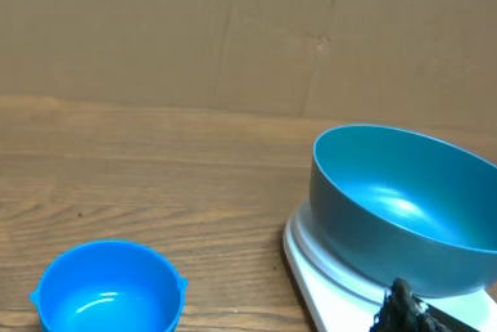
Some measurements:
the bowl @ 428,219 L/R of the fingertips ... Right
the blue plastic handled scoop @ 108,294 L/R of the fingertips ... Left
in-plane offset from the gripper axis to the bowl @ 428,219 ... 21.4 cm right and 13.5 cm down
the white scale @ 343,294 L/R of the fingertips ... Right
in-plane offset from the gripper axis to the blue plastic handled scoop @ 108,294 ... 5.6 cm left and 13.5 cm down
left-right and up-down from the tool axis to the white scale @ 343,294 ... 11.4 cm right and 14.8 cm down
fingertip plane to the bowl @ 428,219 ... 24.2 cm
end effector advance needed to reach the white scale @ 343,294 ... 16.3 cm
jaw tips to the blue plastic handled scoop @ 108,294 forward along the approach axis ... 14.9 cm
